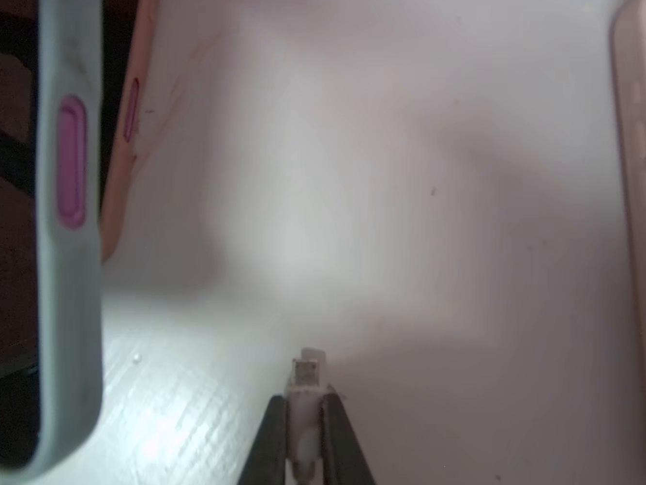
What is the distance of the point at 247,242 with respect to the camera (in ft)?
0.330

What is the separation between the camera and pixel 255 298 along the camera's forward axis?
0.327 feet

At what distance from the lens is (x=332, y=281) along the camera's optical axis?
3.95 inches

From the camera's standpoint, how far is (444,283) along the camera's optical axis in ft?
0.331

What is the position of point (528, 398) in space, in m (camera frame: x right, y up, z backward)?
(0.058, -0.041, -0.099)

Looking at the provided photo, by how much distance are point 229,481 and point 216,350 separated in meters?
0.035

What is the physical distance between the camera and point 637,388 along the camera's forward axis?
0.100 metres

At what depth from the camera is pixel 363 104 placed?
104 millimetres

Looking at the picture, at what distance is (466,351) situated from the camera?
0.328 ft

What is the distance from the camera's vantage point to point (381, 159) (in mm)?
103

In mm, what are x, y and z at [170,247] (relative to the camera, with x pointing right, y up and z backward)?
(-49, -1, -100)

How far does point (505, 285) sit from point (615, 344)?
33 mm

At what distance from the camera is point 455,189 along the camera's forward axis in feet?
0.337

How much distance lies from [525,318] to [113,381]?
12.5cm

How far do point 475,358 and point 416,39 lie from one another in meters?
0.094

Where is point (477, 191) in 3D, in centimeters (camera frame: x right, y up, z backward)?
(4.7, 1.5, -10.3)

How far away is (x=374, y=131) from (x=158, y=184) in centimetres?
7.1

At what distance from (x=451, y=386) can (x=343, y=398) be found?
0.031 metres
